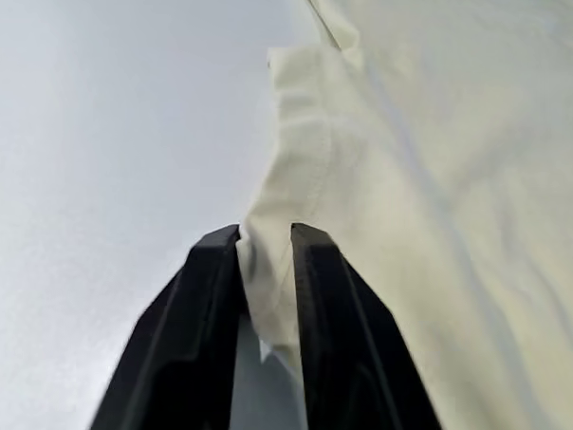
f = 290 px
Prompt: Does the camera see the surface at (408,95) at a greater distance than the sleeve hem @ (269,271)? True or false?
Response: true

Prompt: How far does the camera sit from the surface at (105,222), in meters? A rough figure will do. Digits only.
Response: 0.10

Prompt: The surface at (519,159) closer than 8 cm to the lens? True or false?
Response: false

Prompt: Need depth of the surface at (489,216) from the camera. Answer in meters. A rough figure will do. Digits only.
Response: 0.14

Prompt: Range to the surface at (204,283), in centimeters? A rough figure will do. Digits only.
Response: 6

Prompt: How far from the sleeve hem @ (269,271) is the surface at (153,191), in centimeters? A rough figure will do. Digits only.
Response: 6

